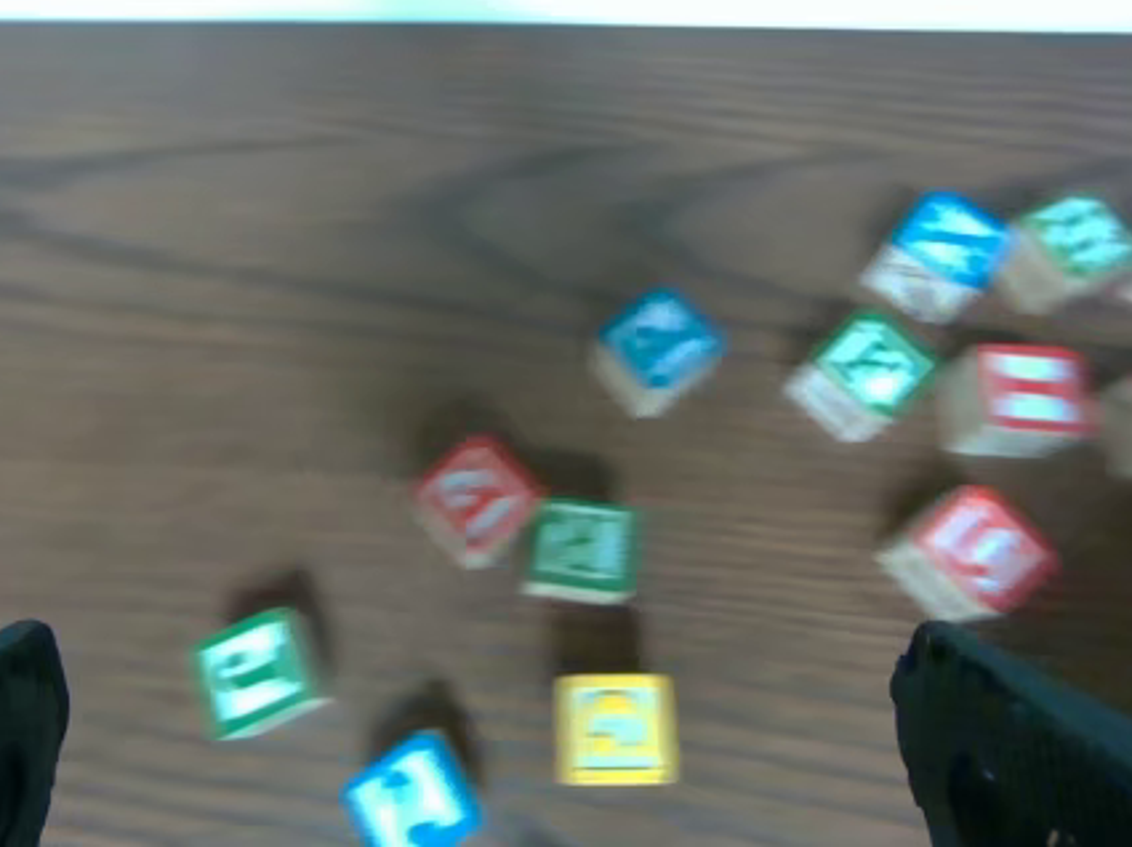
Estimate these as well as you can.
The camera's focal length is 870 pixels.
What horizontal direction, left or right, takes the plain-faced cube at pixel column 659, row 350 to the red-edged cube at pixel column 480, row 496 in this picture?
Left
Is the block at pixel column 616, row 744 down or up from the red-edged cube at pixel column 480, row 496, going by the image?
Down
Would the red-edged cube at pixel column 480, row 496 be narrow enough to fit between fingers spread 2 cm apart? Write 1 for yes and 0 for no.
0
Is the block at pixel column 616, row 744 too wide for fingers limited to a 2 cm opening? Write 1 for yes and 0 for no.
1
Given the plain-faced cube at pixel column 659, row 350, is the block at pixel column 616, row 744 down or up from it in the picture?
Down
